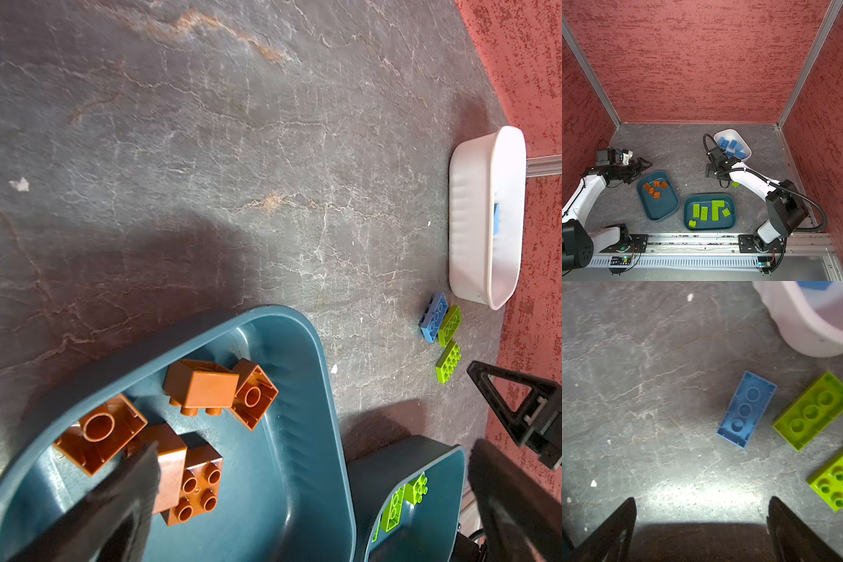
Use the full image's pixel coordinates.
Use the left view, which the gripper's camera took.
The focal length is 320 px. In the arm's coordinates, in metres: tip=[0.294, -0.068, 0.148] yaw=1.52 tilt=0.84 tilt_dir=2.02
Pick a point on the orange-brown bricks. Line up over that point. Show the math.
Orange-brown bricks: at (201, 387)
Spot straight below the gripper: (149, 350)
Offset right in the picture ≈ 0.016 m
Offset up in the picture ≈ -0.015 m
Picture right, in the arm's axes = (cos(yaw), sin(yaw)) = (cos(1.52), sin(1.52)) = (0.051, 0.999)
Picture up, in the arm's axes = (-sin(yaw), cos(yaw)) = (-0.999, 0.051)
Move = offset right × picture right + offset up × picture up = 0.016 × (0.051, 0.999) + (-0.015) × (-0.999, 0.051) = (0.016, 0.015) m
Target = tip + move = (0.294, -0.068) + (0.016, 0.015) = (0.310, -0.053) m
Distance to move = √(0.016² + 0.015²) = 0.022 m
Already lined up (within 0.02 m)? 0.022 ≥ 0.02, so no
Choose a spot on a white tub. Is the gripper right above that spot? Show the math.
White tub: at (469, 219)
Spot straight below the gripper: (149, 350)
Offset right in the picture ≈ 0.416 m
Offset up in the picture ≈ 0.093 m
Picture right, in the arm's axes = (cos(yaw), sin(yaw)) = (cos(1.52), sin(1.52)) = (0.051, 0.999)
Picture up, in the arm's axes = (-sin(yaw), cos(yaw)) = (-0.999, 0.051)
Move = offset right × picture right + offset up × picture up = 0.416 × (0.051, 0.999) + 0.093 × (-0.999, 0.051) = (-0.072, 0.420) m
Target = tip + move = (0.294, -0.068) + (-0.072, 0.420) = (0.222, 0.352) m
Distance to move = √((-0.072)² + 0.420²) = 0.426 m
Lined up (within 0.02 m)? 0.426 ≥ 0.02, so no
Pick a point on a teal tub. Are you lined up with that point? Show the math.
Teal tub: at (296, 438)
Spot straight below the gripper: (149, 350)
Offset right in the picture ≈ 0.098 m
Offset up in the picture ≈ -0.085 m
Picture right, in the arm's axes = (cos(yaw), sin(yaw)) = (cos(1.52), sin(1.52)) = (0.051, 0.999)
Picture up, in the arm's axes = (-sin(yaw), cos(yaw)) = (-0.999, 0.051)
Move = offset right × picture right + offset up × picture up = 0.098 × (0.051, 0.999) + (-0.085) × (-0.999, 0.051) = (0.090, 0.094) m
Target = tip + move = (0.294, -0.068) + (0.090, 0.094) = (0.384, 0.026) m
Distance to move = √(0.090² + 0.094²) = 0.130 m
Lined up (within 0.02 m)? 0.130 ≥ 0.02, so no
